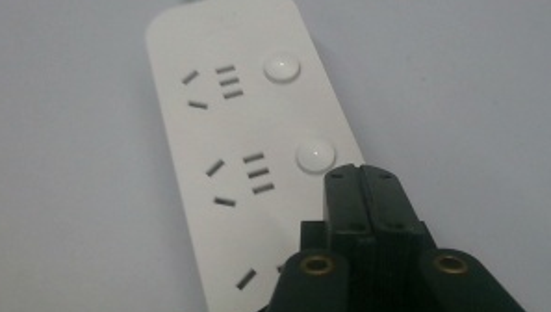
[request] Straight-line distance, pixel (546, 10) to pixel (240, 201) (inches)?
[reply] 8.1 inches
[request] I want to know how far pixel (301, 299) is from the camera. Answer in inches.
[reply] 2.5 inches
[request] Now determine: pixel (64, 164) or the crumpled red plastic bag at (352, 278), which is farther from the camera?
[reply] no crumpled red plastic bag in view
